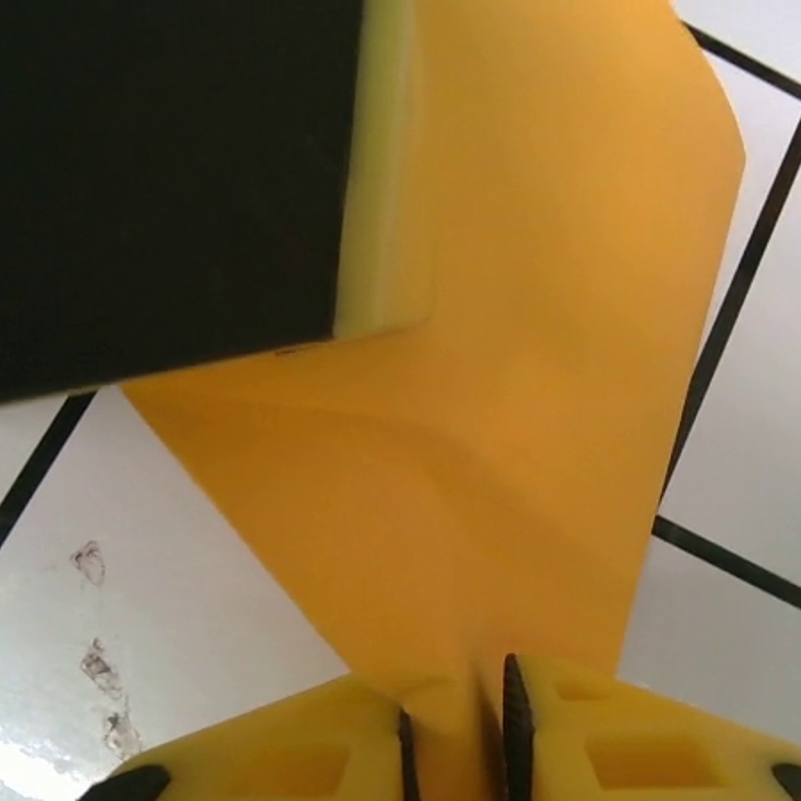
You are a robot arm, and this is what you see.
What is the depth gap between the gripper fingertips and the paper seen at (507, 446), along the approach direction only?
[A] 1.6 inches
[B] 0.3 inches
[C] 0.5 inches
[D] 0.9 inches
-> [A] 1.6 inches
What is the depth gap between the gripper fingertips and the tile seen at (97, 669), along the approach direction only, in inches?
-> 0.7 inches.
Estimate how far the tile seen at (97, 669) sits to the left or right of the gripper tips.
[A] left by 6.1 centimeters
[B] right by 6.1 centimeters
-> [A] left by 6.1 centimeters
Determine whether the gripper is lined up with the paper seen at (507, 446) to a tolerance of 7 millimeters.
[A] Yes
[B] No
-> [B] No
